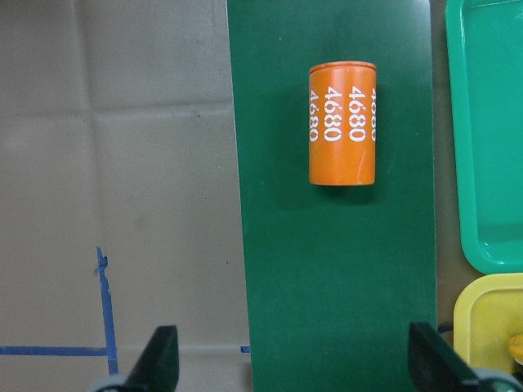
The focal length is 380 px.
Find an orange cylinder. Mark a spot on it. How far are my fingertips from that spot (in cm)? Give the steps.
Where the fingertips would meet: at (291, 335), depth ~ 16.0 cm
Orange cylinder: at (341, 86), depth ~ 24.9 cm
Forward = object depth - fingertip depth = 24.9 - 16.0 = 8.9 cm
Right of the fingertips ~ 3.9 cm
Down from the fingertips ~ -13.1 cm
Distance = sqrt(forward**2 + right**2 + down**2) = sqrt(8.9**2 + 3.9**2 + (-13.1)**2) = 16.3 cm
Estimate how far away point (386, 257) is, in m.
0.292
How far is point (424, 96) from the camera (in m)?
0.278
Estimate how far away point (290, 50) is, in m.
0.282
